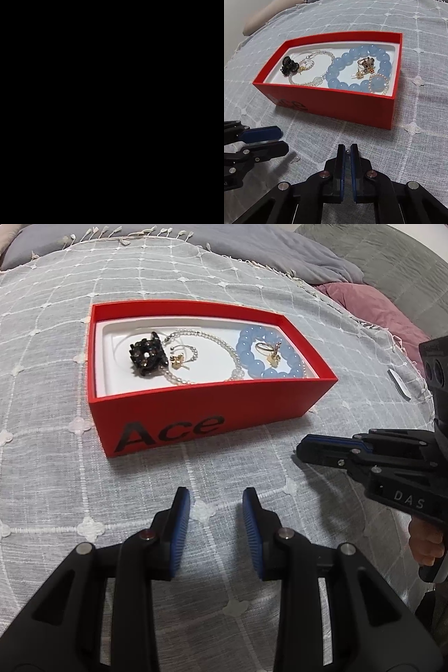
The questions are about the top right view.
Q: Estimate the camera's range to the surface at (367,87). In centimetres, please. No need to be exact. Write numbers in words.
A: twelve centimetres
Q: Estimate the camera's range to the tiny pearl stud located at (297,158). In centimetres, please. No need to be exact. Write numbers in words.
A: fifteen centimetres
Q: Estimate the camera's range to the red box located at (347,106). In centimetres, please. No need to be exact. Write numbers in words.
A: twelve centimetres
Q: Estimate the camera's range to the surface at (380,124). In centimetres, please. No need to be exact. Write numbers in words.
A: twelve centimetres
Q: Estimate the camera's range to the black hair clip located at (289,67). In centimetres, please. No need to be exact. Write numbers in words.
A: sixteen centimetres
Q: Estimate the camera's range to the surface at (353,156). In centimetres, please. No need to be exact. Write numbers in words.
A: ten centimetres
